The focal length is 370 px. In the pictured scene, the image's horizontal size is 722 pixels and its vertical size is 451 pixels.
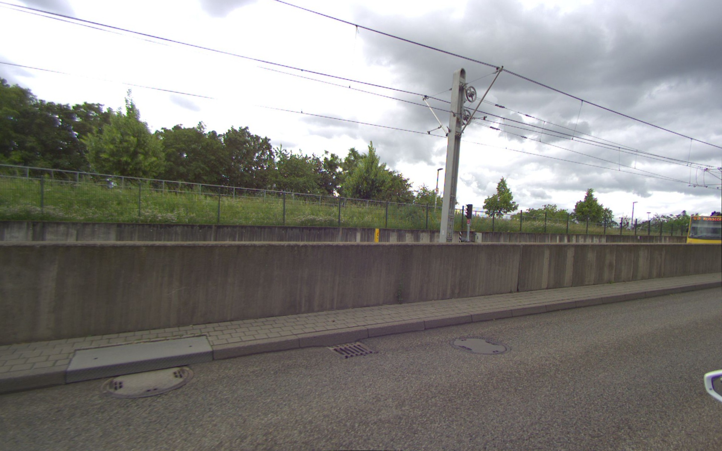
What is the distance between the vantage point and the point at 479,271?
7589 millimetres

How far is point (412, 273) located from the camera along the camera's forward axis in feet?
21.9

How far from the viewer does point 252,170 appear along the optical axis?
43538 mm

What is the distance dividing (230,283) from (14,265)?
2.22 m

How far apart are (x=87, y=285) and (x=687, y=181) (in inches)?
1611

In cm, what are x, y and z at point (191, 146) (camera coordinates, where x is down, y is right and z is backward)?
(-786, -1706, -3679)

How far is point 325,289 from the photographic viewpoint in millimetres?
5769

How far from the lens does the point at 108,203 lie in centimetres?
1259

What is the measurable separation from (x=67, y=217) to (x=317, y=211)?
9007 millimetres

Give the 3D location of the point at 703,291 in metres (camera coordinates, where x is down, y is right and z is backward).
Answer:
(1.60, 8.87, -9.66)

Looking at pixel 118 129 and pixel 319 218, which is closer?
pixel 319 218

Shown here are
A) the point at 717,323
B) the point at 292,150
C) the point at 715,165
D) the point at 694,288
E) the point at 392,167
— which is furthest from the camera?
the point at 392,167

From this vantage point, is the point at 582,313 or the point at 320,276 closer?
the point at 320,276

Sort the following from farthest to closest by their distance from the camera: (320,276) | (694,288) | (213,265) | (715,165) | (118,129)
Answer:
(715,165)
(118,129)
(694,288)
(320,276)
(213,265)

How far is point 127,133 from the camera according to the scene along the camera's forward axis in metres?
17.9

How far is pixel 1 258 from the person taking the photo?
3.89 metres

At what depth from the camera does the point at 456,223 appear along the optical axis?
20.5 m

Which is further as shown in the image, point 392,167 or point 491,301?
point 392,167

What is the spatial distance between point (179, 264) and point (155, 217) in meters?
9.33

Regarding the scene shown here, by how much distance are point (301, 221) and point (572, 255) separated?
10056mm

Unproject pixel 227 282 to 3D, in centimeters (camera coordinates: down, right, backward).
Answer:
(70, -185, -505)

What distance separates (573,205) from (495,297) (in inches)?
1598

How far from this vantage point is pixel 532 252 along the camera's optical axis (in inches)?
332
